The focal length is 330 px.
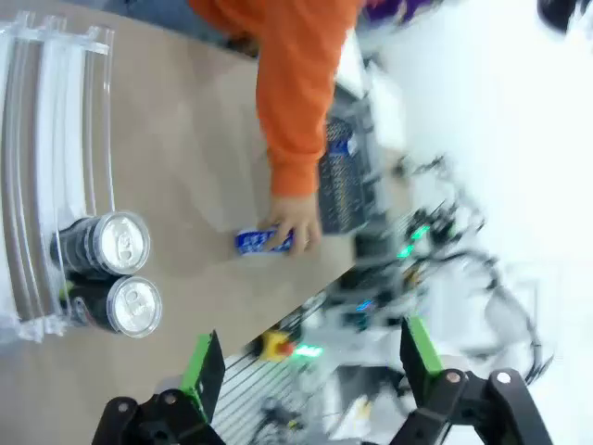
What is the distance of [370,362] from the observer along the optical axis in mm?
938

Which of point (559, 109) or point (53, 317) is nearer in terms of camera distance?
point (53, 317)

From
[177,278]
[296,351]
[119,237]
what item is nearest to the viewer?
[119,237]

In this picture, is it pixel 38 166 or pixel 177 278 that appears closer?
pixel 38 166

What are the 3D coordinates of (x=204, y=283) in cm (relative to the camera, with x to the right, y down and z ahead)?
(-16.7, 7.3, 54.5)

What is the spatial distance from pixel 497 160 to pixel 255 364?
3989mm

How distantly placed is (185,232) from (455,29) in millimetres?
4542

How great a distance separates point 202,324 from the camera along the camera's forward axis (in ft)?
1.738

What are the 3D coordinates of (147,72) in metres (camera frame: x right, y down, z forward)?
(-0.248, -0.266, 0.450)

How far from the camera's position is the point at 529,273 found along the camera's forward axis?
365.5 cm

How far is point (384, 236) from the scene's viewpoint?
2.937 metres

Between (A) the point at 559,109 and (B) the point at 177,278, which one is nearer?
(B) the point at 177,278

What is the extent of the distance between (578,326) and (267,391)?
458.0 centimetres

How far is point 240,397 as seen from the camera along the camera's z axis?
79.1 cm

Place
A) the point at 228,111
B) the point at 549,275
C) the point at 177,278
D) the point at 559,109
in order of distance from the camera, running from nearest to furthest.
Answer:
the point at 177,278 → the point at 228,111 → the point at 559,109 → the point at 549,275

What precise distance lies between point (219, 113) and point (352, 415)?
115.4 cm

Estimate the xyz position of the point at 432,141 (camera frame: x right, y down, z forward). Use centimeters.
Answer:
(166.5, -127.1, 399.1)

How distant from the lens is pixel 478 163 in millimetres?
3761

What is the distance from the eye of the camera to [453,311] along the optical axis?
3.154 meters

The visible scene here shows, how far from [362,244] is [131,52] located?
2843mm

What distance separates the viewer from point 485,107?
11.612 feet

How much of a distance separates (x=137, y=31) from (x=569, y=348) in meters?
5.244

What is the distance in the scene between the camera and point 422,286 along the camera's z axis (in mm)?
3245
